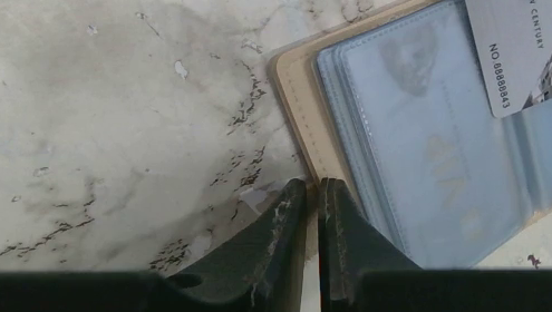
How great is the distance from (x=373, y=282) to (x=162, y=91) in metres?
0.111

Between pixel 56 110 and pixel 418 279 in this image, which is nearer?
pixel 418 279

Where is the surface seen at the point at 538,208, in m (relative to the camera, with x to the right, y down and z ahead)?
(0.105, 0.022, 0.182)

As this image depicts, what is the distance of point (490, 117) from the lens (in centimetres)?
16.4

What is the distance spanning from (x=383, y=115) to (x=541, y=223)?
0.103 metres

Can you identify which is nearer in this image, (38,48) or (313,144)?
(38,48)

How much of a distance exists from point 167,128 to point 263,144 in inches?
1.11

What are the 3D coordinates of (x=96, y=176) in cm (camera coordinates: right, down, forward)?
(-4.7, 0.5, 13.5)

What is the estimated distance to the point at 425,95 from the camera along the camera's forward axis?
15.2 cm

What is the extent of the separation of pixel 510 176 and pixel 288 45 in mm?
98

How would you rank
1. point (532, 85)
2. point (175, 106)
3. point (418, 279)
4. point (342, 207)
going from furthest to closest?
1. point (532, 85)
2. point (175, 106)
3. point (342, 207)
4. point (418, 279)

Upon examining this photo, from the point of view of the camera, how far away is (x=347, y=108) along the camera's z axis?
0.146 meters

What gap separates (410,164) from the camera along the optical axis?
155 mm

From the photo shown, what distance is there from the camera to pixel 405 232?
6.27 inches

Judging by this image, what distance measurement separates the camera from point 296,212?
0.118m

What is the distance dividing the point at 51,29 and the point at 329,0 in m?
0.077

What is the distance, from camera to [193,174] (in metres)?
0.143

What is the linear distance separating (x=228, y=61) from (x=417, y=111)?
6.2 cm

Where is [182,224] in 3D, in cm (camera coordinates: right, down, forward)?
(-2.6, 1.9, 14.5)

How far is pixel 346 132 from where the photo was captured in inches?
5.81

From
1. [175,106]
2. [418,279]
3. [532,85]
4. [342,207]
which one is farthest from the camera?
[532,85]

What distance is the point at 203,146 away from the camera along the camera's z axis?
0.143 meters
